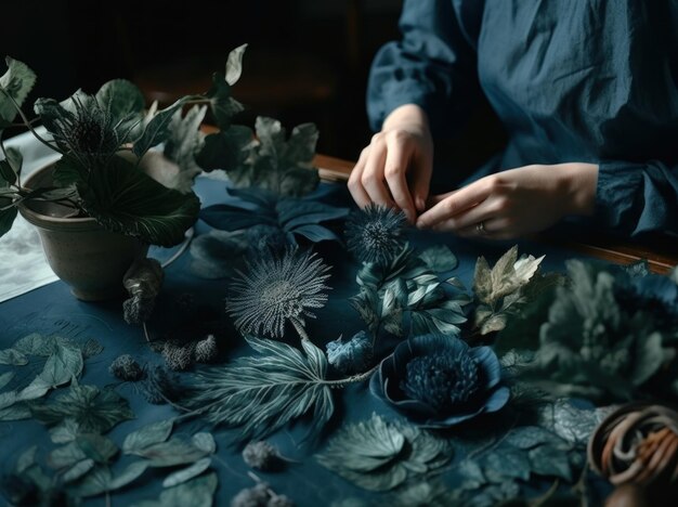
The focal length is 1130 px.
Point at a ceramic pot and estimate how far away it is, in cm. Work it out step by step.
Position in the image: (80, 246)
Edges: (24, 182), (124, 294)
Apparent span = √((124 − 24)² + (294 − 182)²) = 150 px
Real span ≈ 15.4 cm
Depth = focal length × real span / apparent span = 1130 × 15.4 / 150 = 116.0 cm
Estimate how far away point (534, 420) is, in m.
1.013
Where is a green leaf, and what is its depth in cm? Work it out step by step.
Position in the image: (266, 389)
Edges: (190, 401), (324, 380)
Apparent span = √((324 − 190)² + (401 − 380)²) = 136 px
Real span ≈ 12.7 cm
Depth = focal length × real span / apparent span = 1130 × 12.7 / 136 = 105.5 cm
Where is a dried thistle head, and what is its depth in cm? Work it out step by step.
Position in the image: (277, 293)
Edges: (233, 316), (328, 267)
Apparent span = √((328 − 233)² + (316 − 267)²) = 107 px
Real span ≈ 10.8 cm
Depth = focal length × real span / apparent span = 1130 × 10.8 / 107 = 114.1 cm
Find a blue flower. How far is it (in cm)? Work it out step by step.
Position in the image: (440, 380)
Edges: (373, 376), (507, 388)
Apparent span = √((507 − 373)² + (388 − 376)²) = 135 px
Real span ≈ 12.1 cm
Depth = focal length × real span / apparent span = 1130 × 12.1 / 135 = 101.3 cm
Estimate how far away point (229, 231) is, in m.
1.248
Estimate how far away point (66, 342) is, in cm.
112.7
